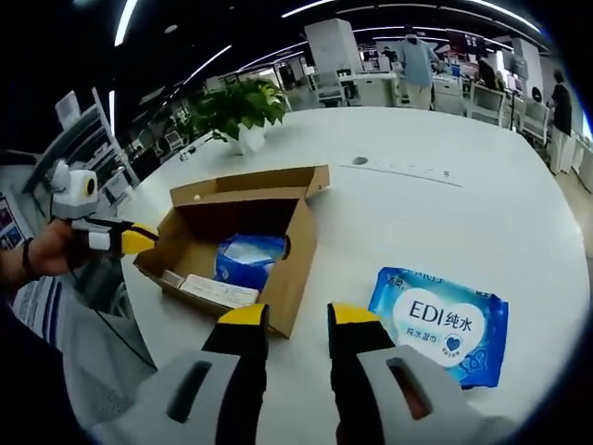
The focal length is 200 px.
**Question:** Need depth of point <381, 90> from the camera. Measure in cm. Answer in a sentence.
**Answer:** Along the camera's viewing axis, point <381, 90> is 219 centimetres out.

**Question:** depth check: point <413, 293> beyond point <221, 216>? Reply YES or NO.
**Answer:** NO

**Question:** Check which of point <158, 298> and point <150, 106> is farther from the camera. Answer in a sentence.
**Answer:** Ranking point <158, 298> and point <150, 106> by depth, the farther comes out as point <150, 106>.

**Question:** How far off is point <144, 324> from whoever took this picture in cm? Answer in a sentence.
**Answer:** Along the camera's viewing axis, point <144, 324> is 26 centimetres out.

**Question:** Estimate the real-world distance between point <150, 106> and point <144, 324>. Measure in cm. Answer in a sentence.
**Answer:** The 3D distance between point <150, 106> and point <144, 324> comes to 676 centimetres.

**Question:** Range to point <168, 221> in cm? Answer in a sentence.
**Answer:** Along the camera's viewing axis, point <168, 221> is 33 centimetres out.

